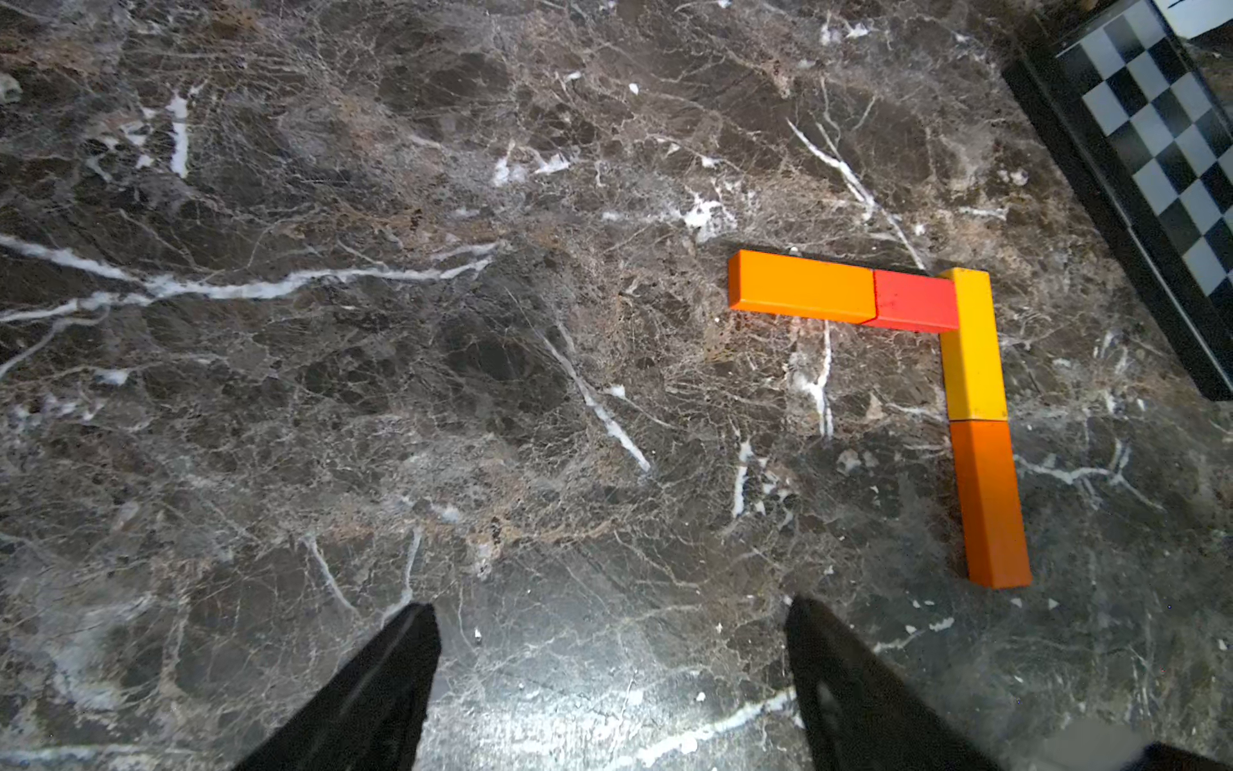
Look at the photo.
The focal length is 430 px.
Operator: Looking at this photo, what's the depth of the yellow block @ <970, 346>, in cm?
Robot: 27.0 cm
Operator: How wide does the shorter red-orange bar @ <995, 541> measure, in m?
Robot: 0.034 m
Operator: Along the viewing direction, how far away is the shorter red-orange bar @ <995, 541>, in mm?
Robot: 252 mm
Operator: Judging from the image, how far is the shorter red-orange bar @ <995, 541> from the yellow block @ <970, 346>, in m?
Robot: 0.109 m
